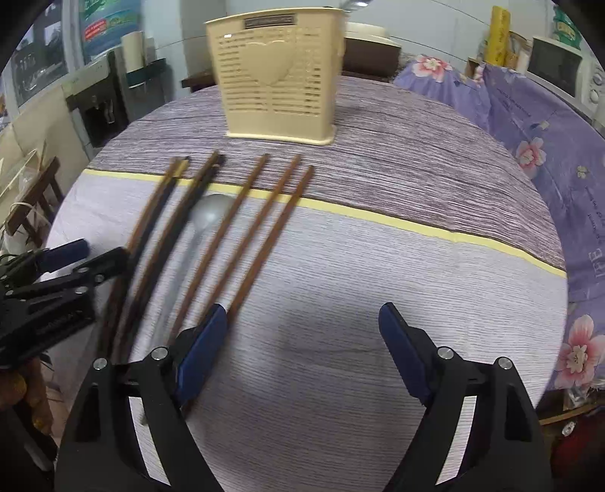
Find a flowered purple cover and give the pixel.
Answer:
(529, 114)

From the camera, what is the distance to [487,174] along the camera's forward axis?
222 millimetres

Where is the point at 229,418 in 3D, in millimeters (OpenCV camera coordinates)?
(-37, 88, 88)

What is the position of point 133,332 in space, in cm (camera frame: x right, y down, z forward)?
(-10.9, 5.7, 11.2)

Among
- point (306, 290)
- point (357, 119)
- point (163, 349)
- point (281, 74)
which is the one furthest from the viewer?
point (357, 119)

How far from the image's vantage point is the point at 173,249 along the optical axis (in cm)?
15.3

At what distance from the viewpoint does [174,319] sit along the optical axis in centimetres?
12.0

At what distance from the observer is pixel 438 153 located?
9.67 inches

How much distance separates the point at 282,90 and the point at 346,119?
0.128 meters

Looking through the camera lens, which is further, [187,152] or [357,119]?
[357,119]

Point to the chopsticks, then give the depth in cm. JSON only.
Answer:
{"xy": [270, 242], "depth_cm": 15.8}

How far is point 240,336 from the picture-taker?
117 mm

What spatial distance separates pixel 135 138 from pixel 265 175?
293 mm

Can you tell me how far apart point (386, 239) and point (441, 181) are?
4.53 inches

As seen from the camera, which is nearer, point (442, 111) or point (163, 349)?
point (163, 349)

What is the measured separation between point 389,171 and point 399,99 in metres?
0.308

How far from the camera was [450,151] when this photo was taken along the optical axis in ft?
0.829

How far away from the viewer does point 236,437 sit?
0.269 ft

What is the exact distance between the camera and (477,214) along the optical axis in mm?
177
